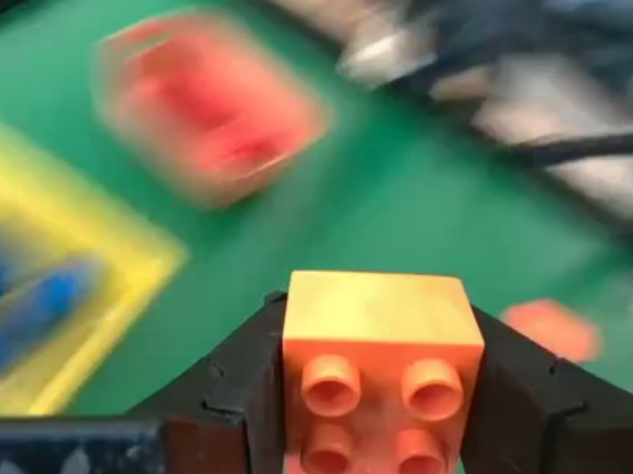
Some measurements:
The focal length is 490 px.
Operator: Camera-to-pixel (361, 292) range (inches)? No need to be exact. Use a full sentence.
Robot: The camera is separated from pixel (361, 292) by 3 inches.
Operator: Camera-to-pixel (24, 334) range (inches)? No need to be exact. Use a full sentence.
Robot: The camera is separated from pixel (24, 334) by 10 inches.
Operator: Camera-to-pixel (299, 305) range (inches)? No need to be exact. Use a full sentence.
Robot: The camera is separated from pixel (299, 305) by 3 inches.
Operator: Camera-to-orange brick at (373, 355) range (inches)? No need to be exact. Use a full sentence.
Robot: The camera is separated from the orange brick at (373, 355) by 3 inches.
